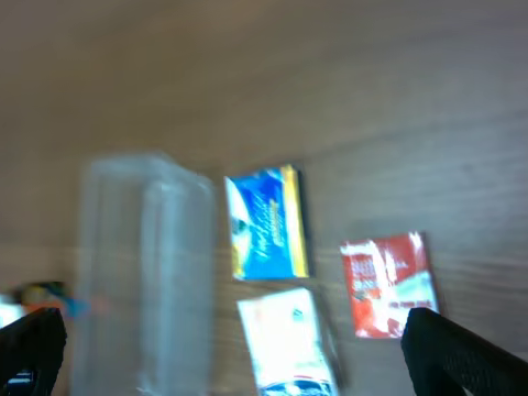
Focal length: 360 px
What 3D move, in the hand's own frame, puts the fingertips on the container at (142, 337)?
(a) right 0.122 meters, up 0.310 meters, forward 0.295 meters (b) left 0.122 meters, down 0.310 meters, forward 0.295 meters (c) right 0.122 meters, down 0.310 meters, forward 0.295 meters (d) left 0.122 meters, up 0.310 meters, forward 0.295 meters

b

